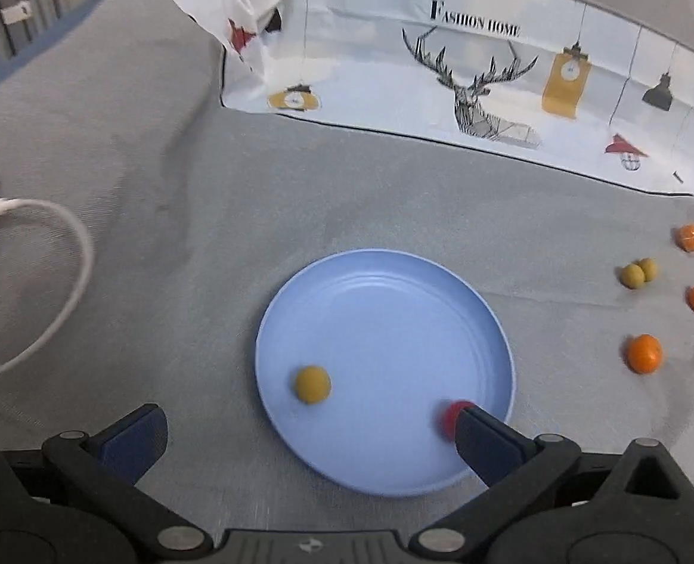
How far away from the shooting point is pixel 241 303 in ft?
1.140

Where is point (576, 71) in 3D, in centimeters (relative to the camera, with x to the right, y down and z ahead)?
(33.4, -30.3, 52.5)

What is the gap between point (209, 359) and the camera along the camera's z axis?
1.037ft

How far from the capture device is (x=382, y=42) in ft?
1.767

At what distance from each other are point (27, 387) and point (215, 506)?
14.4 centimetres

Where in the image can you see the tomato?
[448,417]

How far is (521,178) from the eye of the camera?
48.7cm

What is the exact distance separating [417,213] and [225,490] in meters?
0.305

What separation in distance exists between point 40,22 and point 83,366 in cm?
73.2

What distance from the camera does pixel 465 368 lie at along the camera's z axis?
0.336 m

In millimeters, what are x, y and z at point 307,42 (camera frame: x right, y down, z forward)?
(-49, -329, 543)

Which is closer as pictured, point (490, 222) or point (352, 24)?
point (490, 222)

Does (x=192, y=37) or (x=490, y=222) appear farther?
(x=490, y=222)

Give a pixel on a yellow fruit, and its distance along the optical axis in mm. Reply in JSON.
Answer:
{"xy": [312, 384], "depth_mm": 296}

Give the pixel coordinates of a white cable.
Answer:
(86, 259)

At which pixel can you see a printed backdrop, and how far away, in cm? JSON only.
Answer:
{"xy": [476, 83], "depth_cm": 56.9}

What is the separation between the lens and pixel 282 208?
16.16 inches

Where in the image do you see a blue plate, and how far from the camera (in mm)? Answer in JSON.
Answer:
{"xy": [387, 315], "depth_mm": 355}

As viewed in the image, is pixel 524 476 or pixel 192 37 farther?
pixel 192 37

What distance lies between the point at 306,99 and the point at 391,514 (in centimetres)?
45.8

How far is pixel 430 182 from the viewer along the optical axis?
1.508 feet

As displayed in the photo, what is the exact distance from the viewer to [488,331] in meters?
0.345
